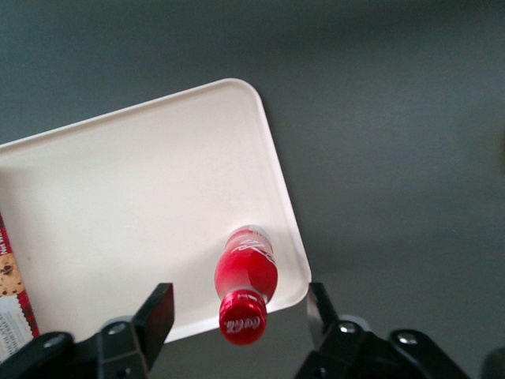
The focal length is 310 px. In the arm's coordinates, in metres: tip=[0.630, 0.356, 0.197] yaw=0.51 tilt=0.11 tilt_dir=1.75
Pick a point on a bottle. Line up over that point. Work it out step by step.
Bottle: at (246, 270)
Where the gripper would land: (239, 262)
Error right in the picture ≈ 0.005 m
Error up in the picture ≈ -0.004 m
Picture right, in the arm's axes = (cos(yaw), sin(yaw)) = (cos(0.51), sin(0.51)) = (0.873, 0.488)
Picture up, in the arm's axes = (-sin(yaw), cos(yaw)) = (-0.488, 0.873)
Move = error right · picture right + error up · picture up = 0.005 · (0.873, 0.488) + (-0.004) · (-0.488, 0.873) = (0.006, -0.001) m
New position = tip + move = (0.630, 0.356) + (0.006, -0.001) = (0.636, 0.355) m
Distance to move = √(0.006² + (-0.001)²) = 0.006 m
Lined up to begin with (within 0.02 m)? 0.006 < 0.02, so yes
